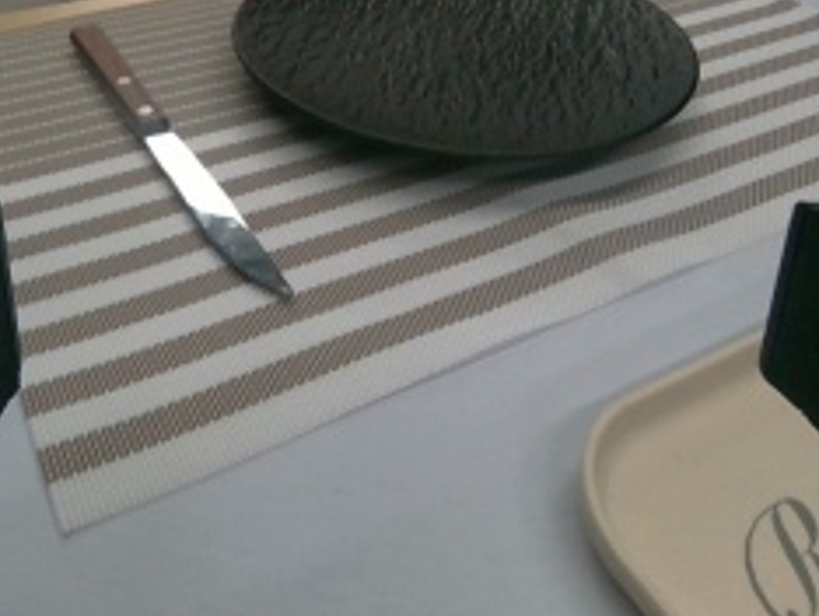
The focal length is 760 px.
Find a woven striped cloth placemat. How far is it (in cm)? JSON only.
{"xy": [442, 215], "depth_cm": 28.1}
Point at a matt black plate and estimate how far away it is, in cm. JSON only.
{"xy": [470, 47], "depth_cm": 36.9}
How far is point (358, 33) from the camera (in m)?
0.375
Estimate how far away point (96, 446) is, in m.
0.203
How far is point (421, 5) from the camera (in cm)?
40.1
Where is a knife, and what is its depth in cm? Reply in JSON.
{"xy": [180, 162], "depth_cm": 29.7}
